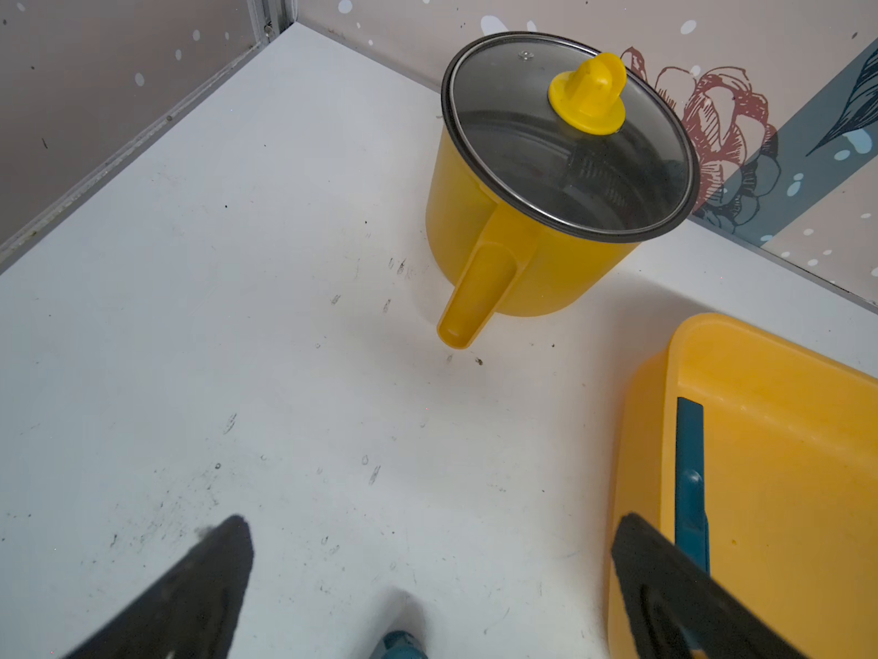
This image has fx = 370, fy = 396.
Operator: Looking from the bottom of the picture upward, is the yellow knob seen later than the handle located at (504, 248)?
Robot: yes
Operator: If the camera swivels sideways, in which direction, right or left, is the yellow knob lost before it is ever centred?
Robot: left
